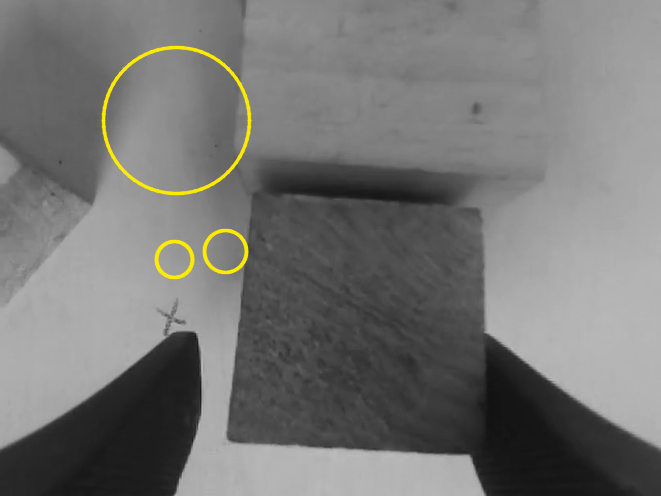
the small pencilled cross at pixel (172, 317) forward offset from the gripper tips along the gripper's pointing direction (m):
0.030
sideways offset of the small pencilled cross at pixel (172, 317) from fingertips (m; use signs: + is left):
0.045
